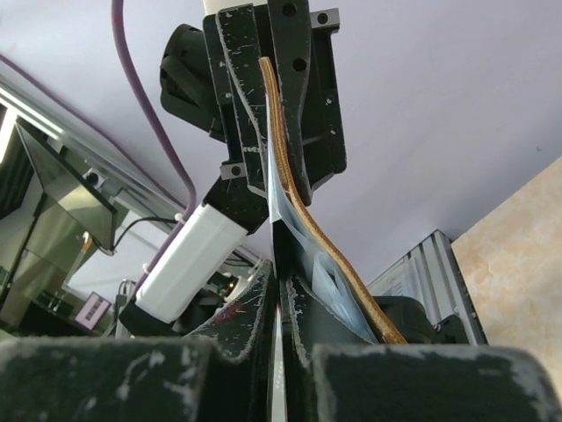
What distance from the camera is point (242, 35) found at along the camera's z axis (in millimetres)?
206

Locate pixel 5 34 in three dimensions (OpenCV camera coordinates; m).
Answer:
(-0.475, -0.304, 0.662)

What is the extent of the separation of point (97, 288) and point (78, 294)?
0.677ft

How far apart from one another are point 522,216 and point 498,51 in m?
0.245

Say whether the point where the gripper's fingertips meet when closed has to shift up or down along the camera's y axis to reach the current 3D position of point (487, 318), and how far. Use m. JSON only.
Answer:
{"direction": "down", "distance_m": 0.120}

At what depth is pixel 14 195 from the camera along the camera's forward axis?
4062mm

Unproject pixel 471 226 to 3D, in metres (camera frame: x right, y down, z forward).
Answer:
(0.356, 0.029, 0.696)

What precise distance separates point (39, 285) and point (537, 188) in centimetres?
488.6

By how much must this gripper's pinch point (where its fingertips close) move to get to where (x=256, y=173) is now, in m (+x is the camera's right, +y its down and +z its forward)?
(-0.014, -0.043, 0.076)

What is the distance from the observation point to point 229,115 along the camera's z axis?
0.771ft

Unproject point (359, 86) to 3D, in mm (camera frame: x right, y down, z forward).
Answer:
(126, -199, 607)

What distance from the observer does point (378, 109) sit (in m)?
0.620

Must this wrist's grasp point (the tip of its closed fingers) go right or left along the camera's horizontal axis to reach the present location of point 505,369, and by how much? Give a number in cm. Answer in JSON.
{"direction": "right", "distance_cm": 1.9}

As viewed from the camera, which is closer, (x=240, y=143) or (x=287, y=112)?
(x=287, y=112)

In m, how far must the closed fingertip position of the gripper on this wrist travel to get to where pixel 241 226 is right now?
0.218

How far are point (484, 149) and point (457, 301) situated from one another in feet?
0.845

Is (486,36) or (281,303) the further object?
(486,36)

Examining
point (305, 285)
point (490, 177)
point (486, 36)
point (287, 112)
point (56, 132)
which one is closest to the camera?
point (305, 285)

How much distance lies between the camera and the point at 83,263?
11.660 feet

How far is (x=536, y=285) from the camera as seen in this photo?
456 mm

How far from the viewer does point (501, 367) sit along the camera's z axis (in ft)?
0.103

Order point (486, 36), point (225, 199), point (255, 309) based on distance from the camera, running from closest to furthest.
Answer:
point (255, 309) < point (225, 199) < point (486, 36)

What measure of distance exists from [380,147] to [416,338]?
1.146 feet

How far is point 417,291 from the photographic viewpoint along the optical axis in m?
0.652

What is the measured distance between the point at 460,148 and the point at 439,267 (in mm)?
204

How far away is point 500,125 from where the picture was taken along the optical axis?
0.597 meters

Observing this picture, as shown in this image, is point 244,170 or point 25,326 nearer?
point 244,170
